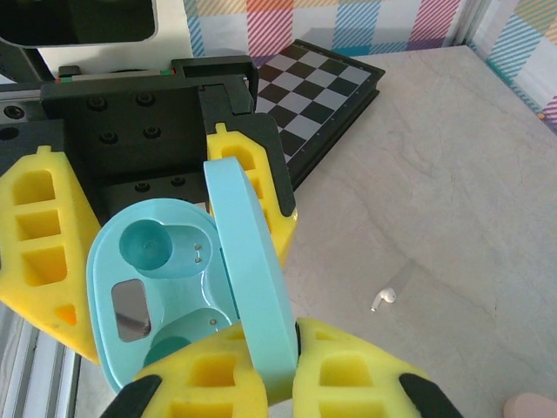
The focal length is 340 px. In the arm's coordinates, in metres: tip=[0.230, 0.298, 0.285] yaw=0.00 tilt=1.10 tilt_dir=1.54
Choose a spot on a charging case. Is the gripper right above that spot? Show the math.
Charging case: at (166, 288)
Going straight down, the gripper lands at: (279, 339)
Gap right in the image ≈ -0.032 m
Gap up in the image ≈ 0.012 m
Image right, in the arm's axes = (cos(yaw), sin(yaw)) = (cos(0.00), sin(0.00)) = (1.000, 0.000)
Image up, in the arm's axes = (-sin(yaw), cos(yaw)) = (0.000, 1.000)
Move = gap right × image right + gap up × image up = -0.032 × (1.000, 0.000) + 0.012 × (0.000, 1.000) = (-0.032, 0.012) m
Target = tip + move = (0.230, 0.298) + (-0.032, 0.012) = (0.198, 0.310) m
Length of the move = √((-0.032)² + 0.012²) = 0.034 m
Lined up (within 0.02 m)? 0.034 ≥ 0.02, so no
